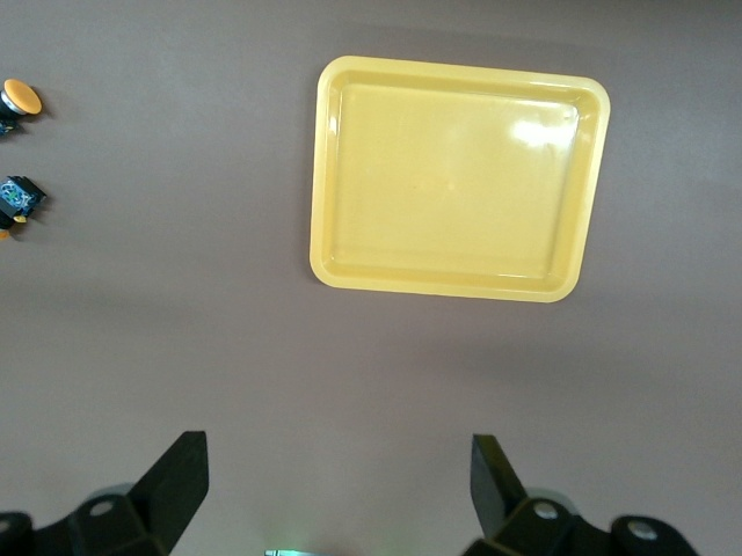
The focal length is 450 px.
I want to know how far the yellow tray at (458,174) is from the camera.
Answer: Roughly 0.551 meters
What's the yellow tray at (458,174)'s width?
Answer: Roughly 0.338 meters
